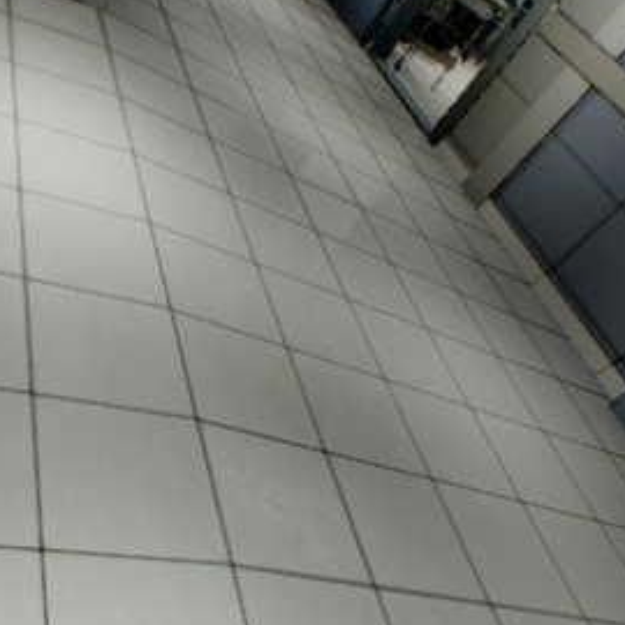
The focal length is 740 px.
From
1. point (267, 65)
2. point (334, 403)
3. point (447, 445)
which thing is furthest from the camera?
point (267, 65)

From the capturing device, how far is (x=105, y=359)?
217cm

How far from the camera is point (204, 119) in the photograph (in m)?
4.03

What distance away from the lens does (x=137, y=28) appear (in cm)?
442

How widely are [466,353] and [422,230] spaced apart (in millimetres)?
1200

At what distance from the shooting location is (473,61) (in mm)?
11637

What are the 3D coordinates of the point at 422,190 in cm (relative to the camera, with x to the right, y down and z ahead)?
(67, -75, 545)

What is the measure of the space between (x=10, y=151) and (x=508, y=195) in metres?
3.85

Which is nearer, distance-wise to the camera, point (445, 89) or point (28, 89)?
point (28, 89)

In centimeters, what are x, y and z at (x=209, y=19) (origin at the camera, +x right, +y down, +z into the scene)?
(-75, -193, 542)

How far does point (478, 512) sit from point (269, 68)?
3643mm

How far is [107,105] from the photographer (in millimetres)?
3456

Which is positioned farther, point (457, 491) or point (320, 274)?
point (320, 274)

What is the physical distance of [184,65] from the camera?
443 cm

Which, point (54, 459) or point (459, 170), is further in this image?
point (459, 170)

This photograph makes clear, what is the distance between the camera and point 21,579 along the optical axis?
148 cm

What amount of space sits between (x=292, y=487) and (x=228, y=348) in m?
0.58

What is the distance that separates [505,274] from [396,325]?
71.5 inches

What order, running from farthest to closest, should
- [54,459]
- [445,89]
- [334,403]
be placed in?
[445,89], [334,403], [54,459]

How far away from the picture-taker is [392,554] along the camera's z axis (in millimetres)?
2286

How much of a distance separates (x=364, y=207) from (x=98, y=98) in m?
1.67

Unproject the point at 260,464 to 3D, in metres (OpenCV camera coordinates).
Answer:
(-0.16, 0.46, 2.21)

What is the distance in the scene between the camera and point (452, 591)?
2.34 meters
